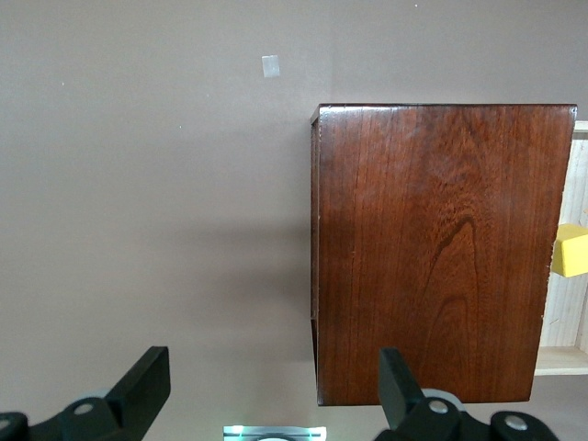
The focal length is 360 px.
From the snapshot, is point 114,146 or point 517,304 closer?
point 517,304

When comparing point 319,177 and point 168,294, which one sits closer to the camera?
point 319,177

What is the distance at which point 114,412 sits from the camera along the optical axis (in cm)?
11.4

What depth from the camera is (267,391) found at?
654 mm

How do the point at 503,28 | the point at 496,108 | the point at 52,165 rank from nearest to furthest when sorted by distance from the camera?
the point at 496,108 → the point at 503,28 → the point at 52,165

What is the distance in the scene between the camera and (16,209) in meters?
0.576

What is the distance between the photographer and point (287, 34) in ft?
1.715

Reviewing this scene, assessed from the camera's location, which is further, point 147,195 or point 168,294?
point 168,294

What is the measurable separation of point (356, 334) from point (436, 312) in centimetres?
9.4

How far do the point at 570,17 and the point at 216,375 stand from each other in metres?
0.808

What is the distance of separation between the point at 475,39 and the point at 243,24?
34.7 cm

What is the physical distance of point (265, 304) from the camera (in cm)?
61.6

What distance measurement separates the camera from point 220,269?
1.975ft

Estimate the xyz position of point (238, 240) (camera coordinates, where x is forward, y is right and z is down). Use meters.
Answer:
(0.591, -0.097, 0.026)

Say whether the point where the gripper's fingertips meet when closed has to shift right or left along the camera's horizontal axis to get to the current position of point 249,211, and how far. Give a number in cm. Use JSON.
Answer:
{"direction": "left", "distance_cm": 6.7}

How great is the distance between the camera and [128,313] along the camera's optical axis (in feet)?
2.027

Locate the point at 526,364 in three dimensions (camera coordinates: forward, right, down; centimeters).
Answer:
(41.3, 26.9, 16.4)

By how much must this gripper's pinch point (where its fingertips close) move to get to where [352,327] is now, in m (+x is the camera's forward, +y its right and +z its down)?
(0.235, 0.073, 0.053)

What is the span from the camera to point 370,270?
15.15 inches

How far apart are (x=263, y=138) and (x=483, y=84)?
0.349m

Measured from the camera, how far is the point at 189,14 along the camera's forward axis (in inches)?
20.29

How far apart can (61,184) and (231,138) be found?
0.285 meters

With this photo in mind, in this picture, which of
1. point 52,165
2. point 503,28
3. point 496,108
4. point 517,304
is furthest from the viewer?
point 52,165

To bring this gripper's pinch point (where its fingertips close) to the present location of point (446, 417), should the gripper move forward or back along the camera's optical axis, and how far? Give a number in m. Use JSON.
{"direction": "back", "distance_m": 0.064}

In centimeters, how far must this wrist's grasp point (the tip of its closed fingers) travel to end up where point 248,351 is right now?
50.6

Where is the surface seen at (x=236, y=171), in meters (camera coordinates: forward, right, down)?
(0.566, -0.096, -0.084)

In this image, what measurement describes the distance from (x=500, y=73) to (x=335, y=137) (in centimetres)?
36.0
